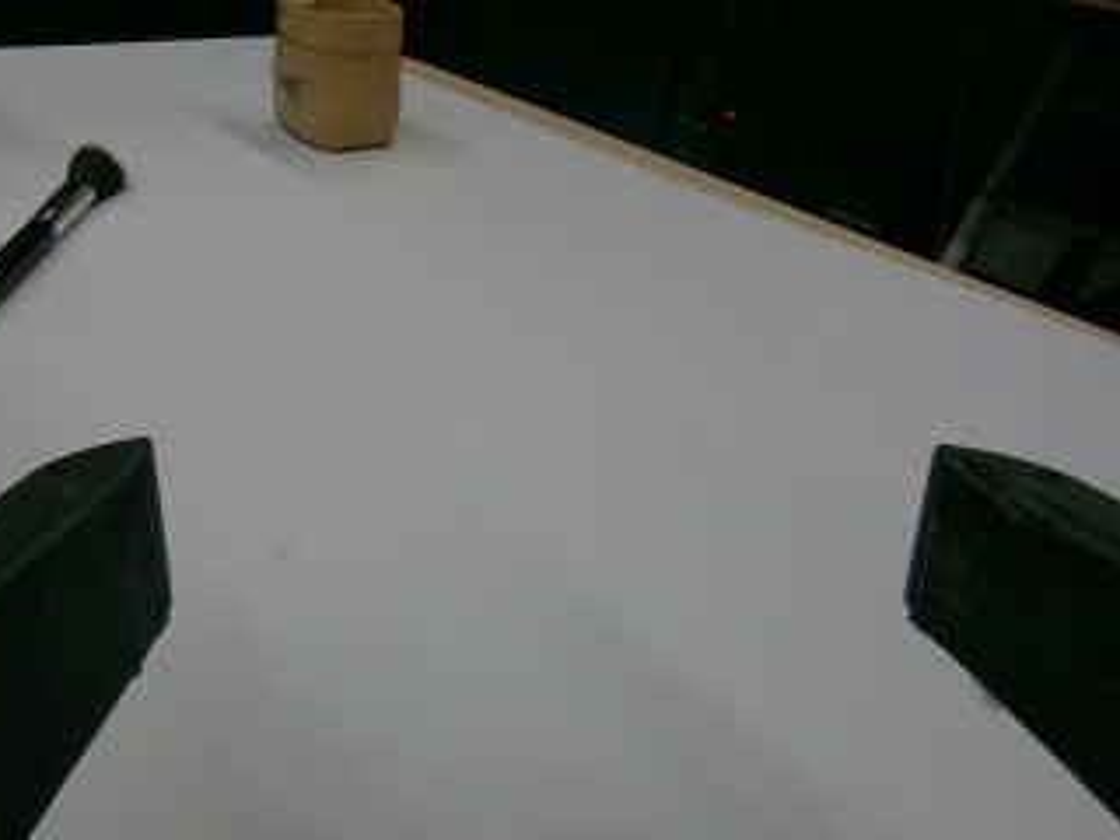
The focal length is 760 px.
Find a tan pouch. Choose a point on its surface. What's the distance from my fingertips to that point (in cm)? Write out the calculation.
Where the fingertips would meet: at (527, 463), depth ~ 11.2 cm
Tan pouch: at (337, 54), depth ~ 43.0 cm
Ahead = object depth - fingertip depth = 43.0 - 11.2 = 31.8 cm
Right of the fingertips ~ -8.2 cm
Down from the fingertips ~ -21.3 cm
Total distance = sqrt(ahead**2 + right**2 + down**2) = sqrt(31.8**2 + (-8.2)**2 + (-21.3)**2) = 39.1 cm
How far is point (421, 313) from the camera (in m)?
0.319
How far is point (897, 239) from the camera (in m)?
1.711
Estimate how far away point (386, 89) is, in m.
0.455
